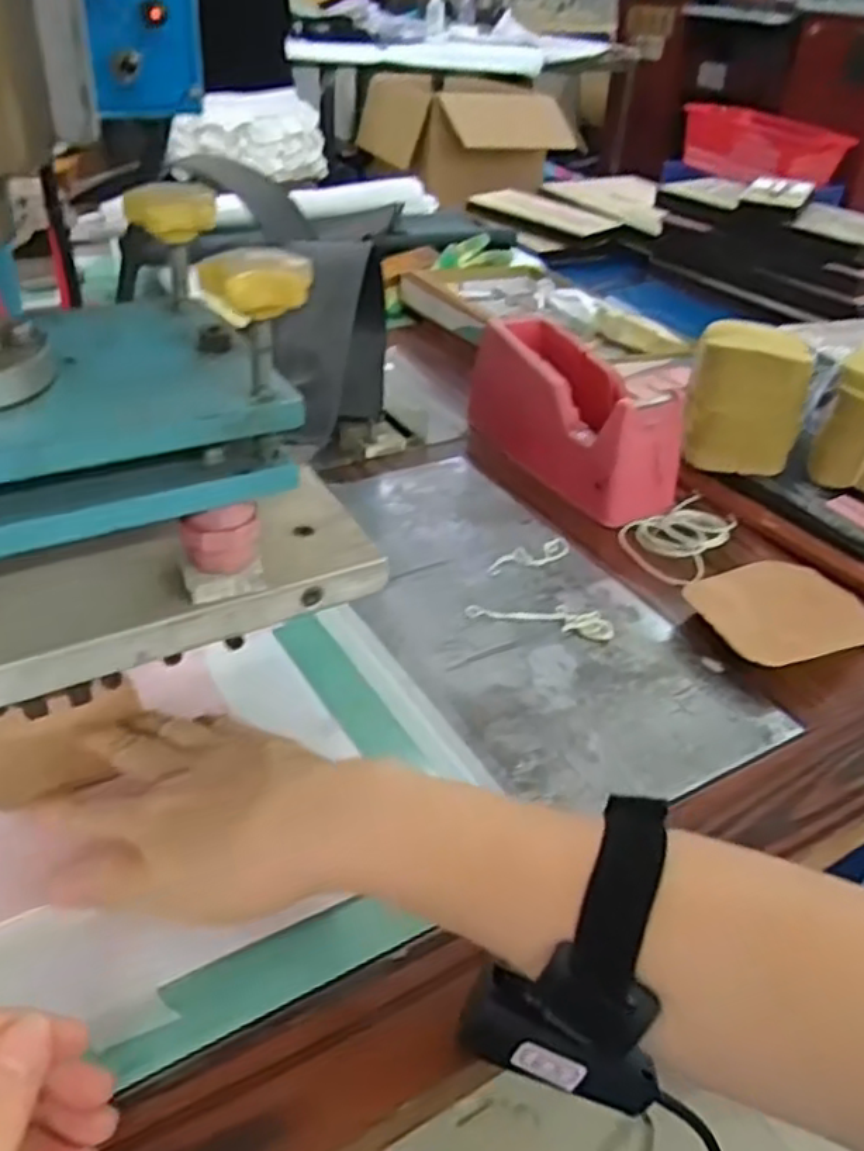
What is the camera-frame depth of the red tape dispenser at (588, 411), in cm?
69.0
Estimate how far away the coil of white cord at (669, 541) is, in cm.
64.3
